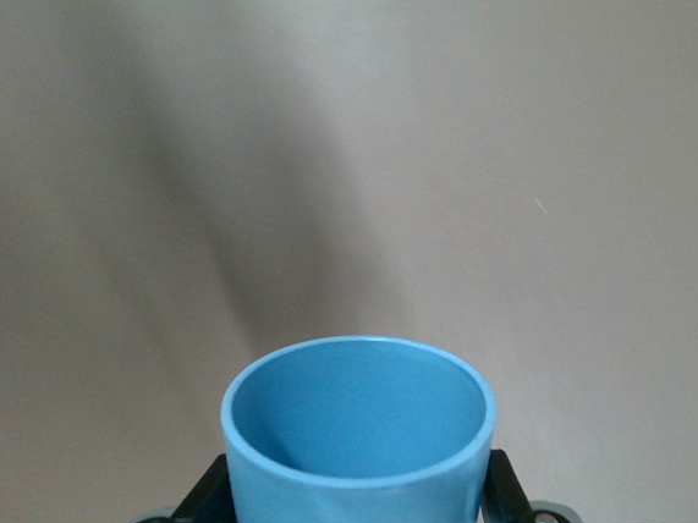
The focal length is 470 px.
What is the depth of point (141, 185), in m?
0.326
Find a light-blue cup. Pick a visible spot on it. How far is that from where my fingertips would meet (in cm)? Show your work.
Where the fingertips would meet: at (363, 467), depth ≈ 16.4 cm
Light-blue cup: at (360, 434), depth ≈ 17.9 cm
Ahead = object depth - fingertip depth = 17.9 - 16.4 = 1.5 cm
Right of the fingertips ≈ -0.2 cm
Down from the fingertips ≈ -0.7 cm
Distance = sqrt(ahead^2 + right^2 + down^2) = sqrt(1.5^2 + (-0.2)^2 + (-0.7)^2) = 1.7 cm
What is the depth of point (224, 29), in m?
0.323
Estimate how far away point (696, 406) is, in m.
0.324
